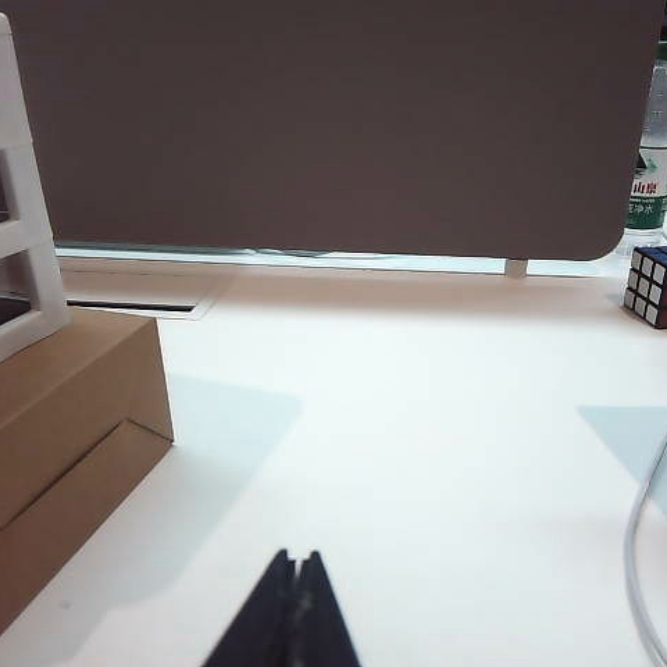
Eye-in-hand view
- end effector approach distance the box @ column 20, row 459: 14.4cm
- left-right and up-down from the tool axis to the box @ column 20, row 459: left by 14.4cm and down by 11.3cm
